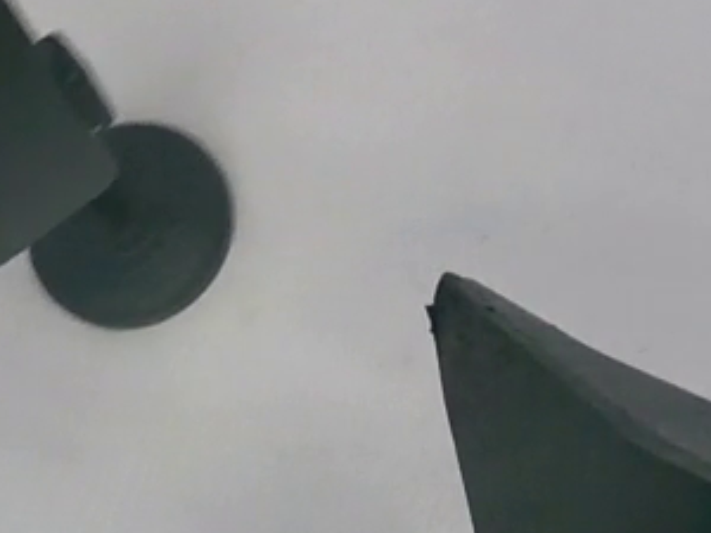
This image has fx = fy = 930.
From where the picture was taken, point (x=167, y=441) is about 435 millimetres away.
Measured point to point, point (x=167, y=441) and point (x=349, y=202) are 145 millimetres apart.
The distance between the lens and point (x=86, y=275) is 453 millimetres.
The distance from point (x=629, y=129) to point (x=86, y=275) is 270 millimetres.
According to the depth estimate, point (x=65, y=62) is 287 millimetres from the camera.
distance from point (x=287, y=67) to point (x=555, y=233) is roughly 163 millimetres
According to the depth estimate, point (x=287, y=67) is 492 millimetres from the camera.
